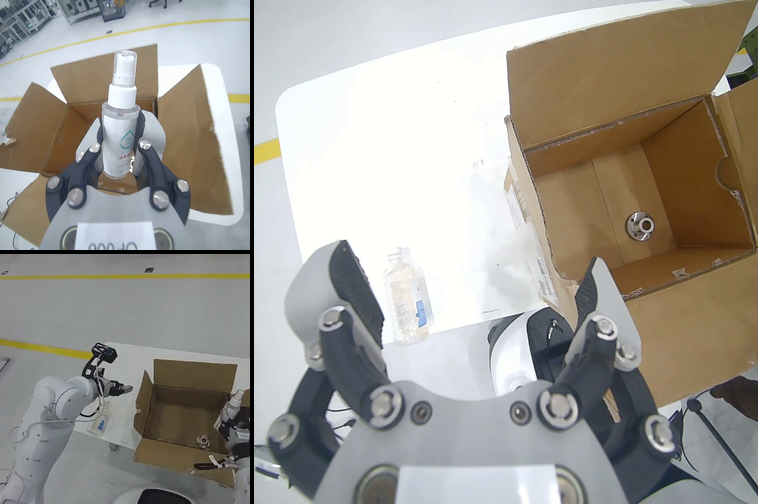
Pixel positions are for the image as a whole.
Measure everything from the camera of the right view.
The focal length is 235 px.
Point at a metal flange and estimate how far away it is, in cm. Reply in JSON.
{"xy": [641, 225], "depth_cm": 43.7}
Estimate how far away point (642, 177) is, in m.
0.456
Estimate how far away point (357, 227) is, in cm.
48.4
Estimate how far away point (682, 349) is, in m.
0.261
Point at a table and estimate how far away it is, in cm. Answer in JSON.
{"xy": [389, 135], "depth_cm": 48.2}
